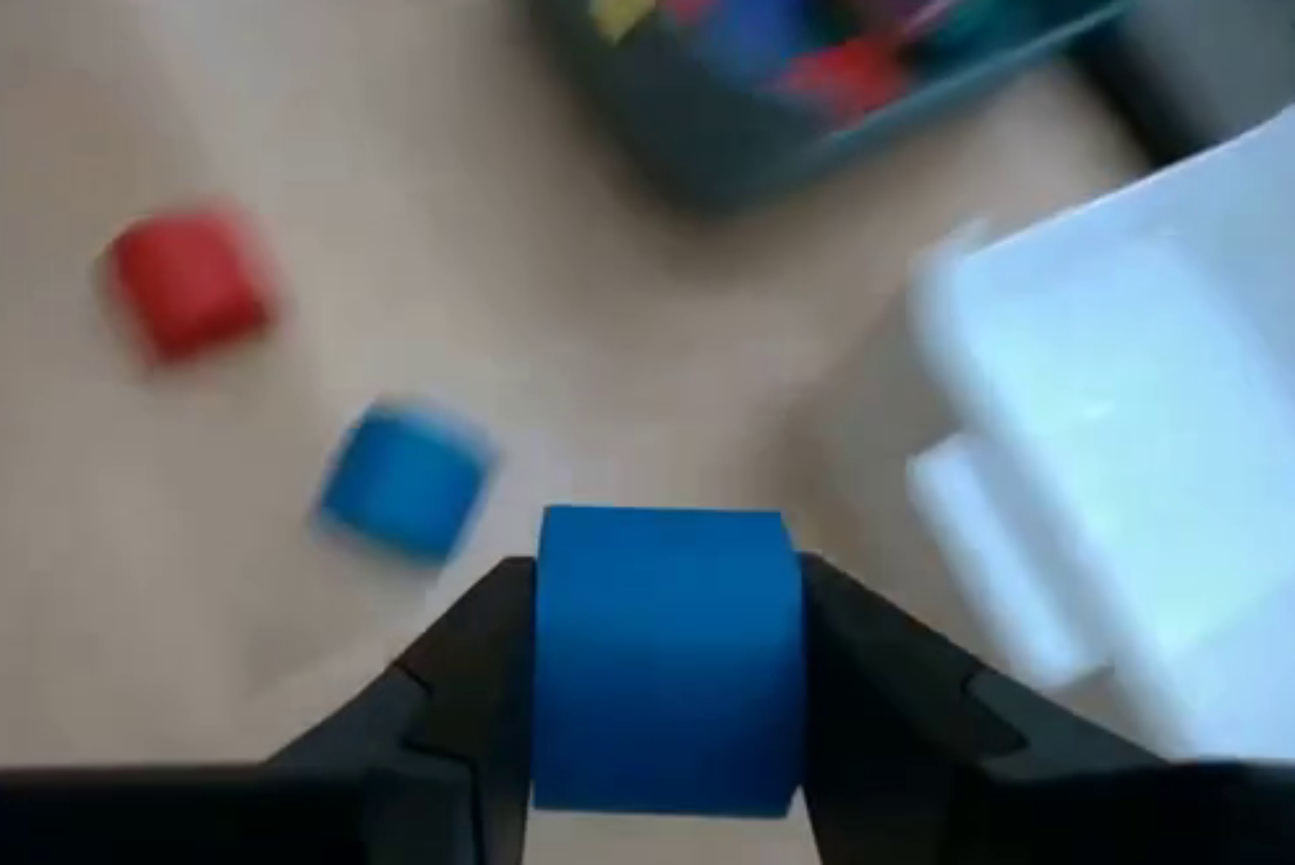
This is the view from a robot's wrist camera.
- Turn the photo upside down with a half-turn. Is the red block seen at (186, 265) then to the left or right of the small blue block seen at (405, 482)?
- Right.
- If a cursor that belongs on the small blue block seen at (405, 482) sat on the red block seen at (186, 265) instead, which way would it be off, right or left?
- Left.
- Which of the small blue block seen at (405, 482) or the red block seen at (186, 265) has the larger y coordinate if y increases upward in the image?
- The red block.
